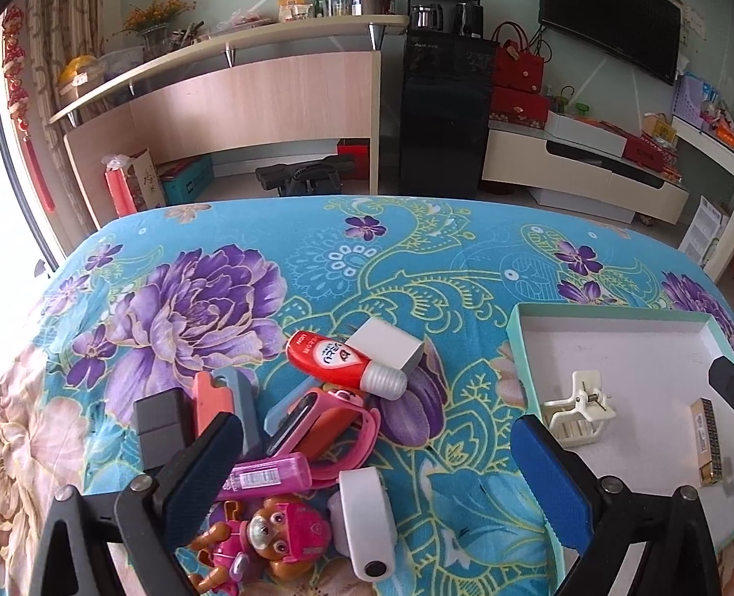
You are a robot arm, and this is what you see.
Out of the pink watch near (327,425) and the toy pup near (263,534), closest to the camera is the toy pup.
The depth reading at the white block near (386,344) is 8.3 in.
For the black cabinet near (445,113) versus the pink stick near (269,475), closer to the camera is the pink stick.
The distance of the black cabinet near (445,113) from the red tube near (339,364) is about 44.8 in.
